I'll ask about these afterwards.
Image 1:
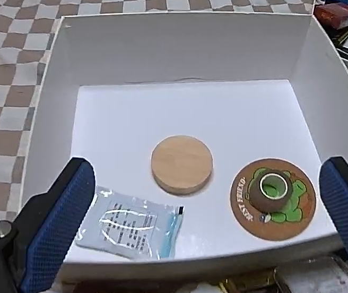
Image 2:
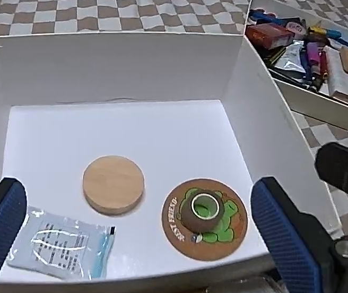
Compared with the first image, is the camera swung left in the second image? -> no
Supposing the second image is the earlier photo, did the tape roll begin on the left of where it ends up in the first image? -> yes
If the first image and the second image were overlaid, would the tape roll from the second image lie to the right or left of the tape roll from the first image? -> left
